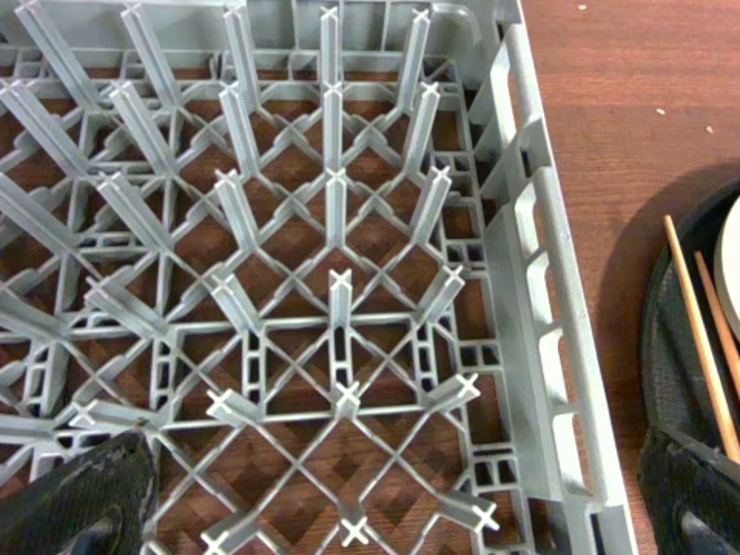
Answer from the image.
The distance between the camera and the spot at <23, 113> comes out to 26.9 centimeters.
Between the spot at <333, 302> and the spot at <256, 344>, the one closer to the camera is the spot at <333, 302>.
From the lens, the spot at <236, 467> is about 28.6 centimeters away.
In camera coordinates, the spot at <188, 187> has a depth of 32.8 centimeters.
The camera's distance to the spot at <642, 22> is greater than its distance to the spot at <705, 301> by 9.9 centimeters.
